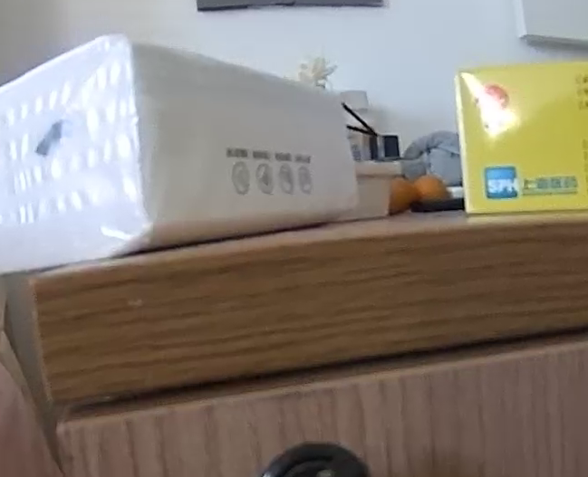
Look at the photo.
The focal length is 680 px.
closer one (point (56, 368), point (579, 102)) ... Point (56, 368)
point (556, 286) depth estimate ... 14.1 cm
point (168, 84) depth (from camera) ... 17.0 cm
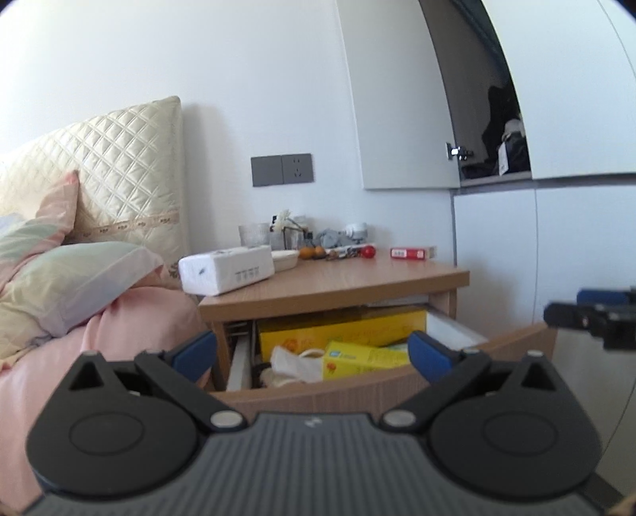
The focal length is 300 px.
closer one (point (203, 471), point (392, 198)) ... Point (203, 471)
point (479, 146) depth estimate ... 86.2 cm
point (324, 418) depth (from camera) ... 6.0 cm
